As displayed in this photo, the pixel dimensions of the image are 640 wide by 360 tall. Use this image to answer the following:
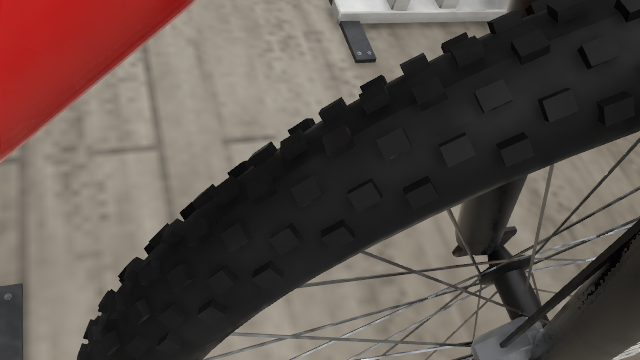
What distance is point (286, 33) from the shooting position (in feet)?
6.636

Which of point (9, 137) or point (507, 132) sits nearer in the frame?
point (9, 137)

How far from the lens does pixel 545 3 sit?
0.194m

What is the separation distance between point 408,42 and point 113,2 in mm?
2143

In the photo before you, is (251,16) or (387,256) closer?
(387,256)

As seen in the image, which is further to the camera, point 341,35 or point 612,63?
point 341,35

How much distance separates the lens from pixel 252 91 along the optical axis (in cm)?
182.6

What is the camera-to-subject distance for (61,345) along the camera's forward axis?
126.0 cm

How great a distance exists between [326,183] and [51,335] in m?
1.289

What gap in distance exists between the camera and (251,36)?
6.476 feet

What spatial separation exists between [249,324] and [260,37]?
3.460ft

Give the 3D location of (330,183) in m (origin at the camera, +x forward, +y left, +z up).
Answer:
(0.190, -0.004, -0.001)

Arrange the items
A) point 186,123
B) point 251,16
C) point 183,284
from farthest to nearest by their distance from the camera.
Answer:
point 251,16, point 186,123, point 183,284

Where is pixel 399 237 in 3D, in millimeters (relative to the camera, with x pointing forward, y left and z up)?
(1623, -232, -168)

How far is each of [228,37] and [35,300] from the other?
1069mm

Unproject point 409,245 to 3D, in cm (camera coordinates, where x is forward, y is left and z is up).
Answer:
(161.5, -26.0, -19.0)

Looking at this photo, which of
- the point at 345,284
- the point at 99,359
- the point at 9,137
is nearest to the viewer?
the point at 9,137

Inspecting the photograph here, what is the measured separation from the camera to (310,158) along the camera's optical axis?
0.639 feet

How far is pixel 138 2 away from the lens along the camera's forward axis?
95 mm

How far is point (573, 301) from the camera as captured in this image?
287mm

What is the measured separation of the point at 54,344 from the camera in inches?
49.54

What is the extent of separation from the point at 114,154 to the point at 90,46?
1572mm
